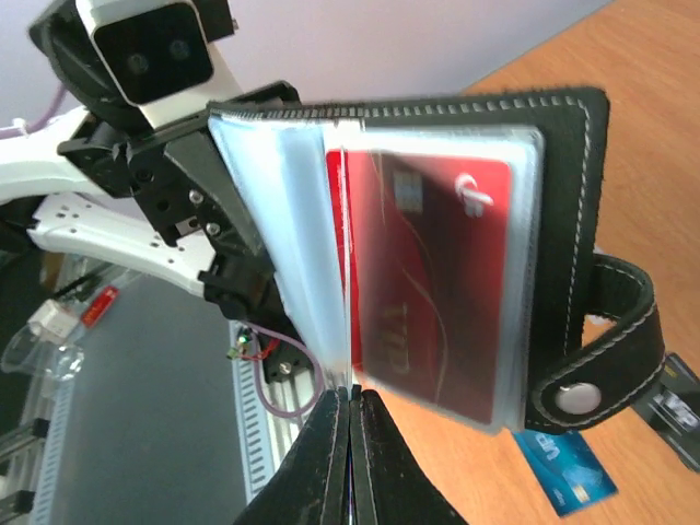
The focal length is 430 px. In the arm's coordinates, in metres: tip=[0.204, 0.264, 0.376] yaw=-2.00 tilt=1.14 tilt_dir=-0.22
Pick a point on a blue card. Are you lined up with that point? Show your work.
Blue card: at (572, 476)
Going straight down, the gripper lands at: (349, 411)
Gap right in the image: about 0.047 m
Gap up in the image: about 0.041 m, ignoring height (the point only appears below the landing spot because of the viewpoint)
Image right, in the arm's axes = (cos(yaw), sin(yaw)) = (cos(-2.00), sin(-2.00)) = (-0.416, -0.909)
Image up, in the arm's axes = (-sin(yaw), cos(yaw)) = (0.909, -0.416)
Move = gap right * image right + gap up * image up = 0.047 * (-0.416, -0.909) + 0.041 * (0.909, -0.416) = (0.018, -0.060) m
Goal = tip + move = (0.204, 0.264) + (0.018, -0.060) = (0.222, 0.204) m
Length of the move = sqrt(0.018^2 + (-0.060)^2) = 0.063 m
Lined up (within 0.02 m)? 0.063 >= 0.02, so no
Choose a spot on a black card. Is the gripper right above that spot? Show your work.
Black card: at (669, 407)
Going straight down, the gripper lands at: (349, 411)
Gap right in the image: about 0.138 m
Gap up in the image: about 0.088 m
Image right, in the arm's axes = (cos(yaw), sin(yaw)) = (cos(-2.00), sin(-2.00)) = (-0.416, -0.909)
Image up, in the arm's axes = (-sin(yaw), cos(yaw)) = (0.909, -0.416)
Move = gap right * image right + gap up * image up = 0.138 * (-0.416, -0.909) + 0.088 * (0.909, -0.416) = (0.023, -0.162) m
Goal = tip + move = (0.204, 0.264) + (0.023, -0.162) = (0.227, 0.102) m
Length of the move = sqrt(0.023^2 + (-0.162)^2) = 0.164 m
Lined up (within 0.02 m)? 0.164 >= 0.02, so no
